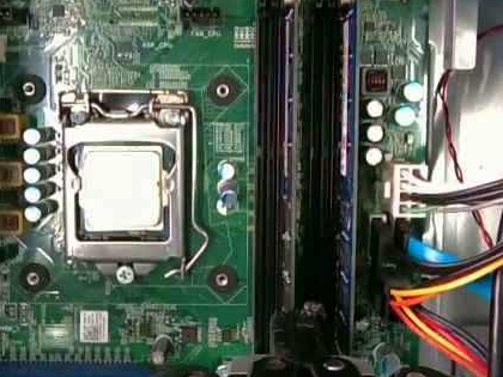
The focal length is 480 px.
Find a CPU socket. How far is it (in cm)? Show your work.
Pixel: (123, 144)
Endpoints: (123, 91), (123, 263)
Apparent size = 263 - 91 = 172 px
Actual size ~ 6.7 cm
Distance = focal length * actual size / apparent size = 480 * 6.7 / 172 = 18.7 cm
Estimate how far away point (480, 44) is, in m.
0.20
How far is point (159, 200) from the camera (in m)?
0.18
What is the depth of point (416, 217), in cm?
17.9
